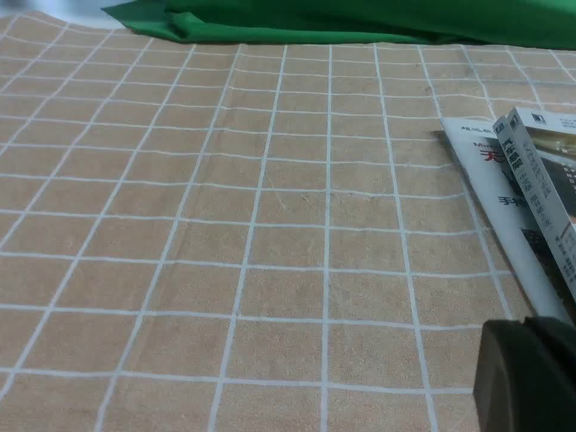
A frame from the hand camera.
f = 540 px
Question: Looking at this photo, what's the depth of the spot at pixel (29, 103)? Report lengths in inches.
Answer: 20.1 inches

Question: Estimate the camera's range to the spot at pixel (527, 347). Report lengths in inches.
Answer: 3.9 inches

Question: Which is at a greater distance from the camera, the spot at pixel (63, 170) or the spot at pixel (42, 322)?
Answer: the spot at pixel (63, 170)

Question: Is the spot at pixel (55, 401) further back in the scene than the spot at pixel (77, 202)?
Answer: no

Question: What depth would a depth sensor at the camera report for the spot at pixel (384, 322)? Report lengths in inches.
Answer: 11.8 inches

